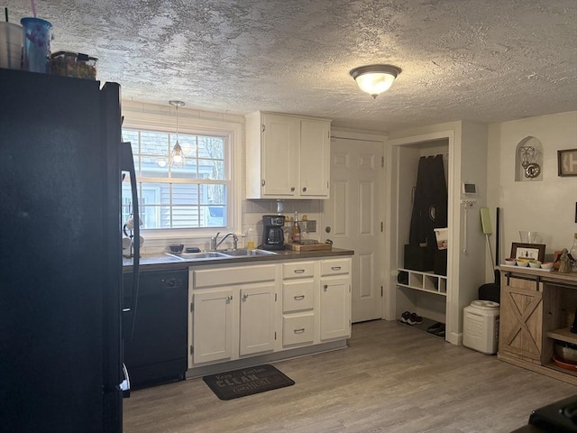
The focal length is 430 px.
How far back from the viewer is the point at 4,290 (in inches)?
48.5

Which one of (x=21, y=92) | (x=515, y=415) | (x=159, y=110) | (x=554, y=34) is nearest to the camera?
(x=21, y=92)

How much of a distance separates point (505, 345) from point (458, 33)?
2.91m

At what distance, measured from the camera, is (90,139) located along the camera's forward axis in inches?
51.9

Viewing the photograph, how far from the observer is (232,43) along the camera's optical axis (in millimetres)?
2240

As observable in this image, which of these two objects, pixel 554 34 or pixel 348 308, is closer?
pixel 554 34

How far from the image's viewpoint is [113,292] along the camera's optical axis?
1.36m

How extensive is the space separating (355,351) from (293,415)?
1.38 meters

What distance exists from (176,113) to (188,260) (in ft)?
4.47

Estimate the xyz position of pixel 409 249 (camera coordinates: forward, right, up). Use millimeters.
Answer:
(5008, 1397, -379)

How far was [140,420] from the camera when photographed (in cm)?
274

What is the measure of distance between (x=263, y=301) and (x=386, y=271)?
2.04m

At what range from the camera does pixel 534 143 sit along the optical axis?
4195 millimetres

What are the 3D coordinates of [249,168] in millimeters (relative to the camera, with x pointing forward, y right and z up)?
(4113, -371, 456)

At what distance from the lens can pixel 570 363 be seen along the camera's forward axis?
352 cm

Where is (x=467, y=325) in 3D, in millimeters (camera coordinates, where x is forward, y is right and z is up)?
(4191, 1725, -1047)

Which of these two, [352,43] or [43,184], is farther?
[352,43]

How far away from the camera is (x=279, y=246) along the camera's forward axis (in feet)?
13.4

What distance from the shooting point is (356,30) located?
204cm

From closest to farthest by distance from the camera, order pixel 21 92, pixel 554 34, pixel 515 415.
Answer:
pixel 21 92 → pixel 554 34 → pixel 515 415

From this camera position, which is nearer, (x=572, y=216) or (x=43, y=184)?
(x=43, y=184)

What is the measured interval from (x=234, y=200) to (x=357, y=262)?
1.70 m

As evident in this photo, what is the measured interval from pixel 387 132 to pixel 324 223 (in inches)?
52.8
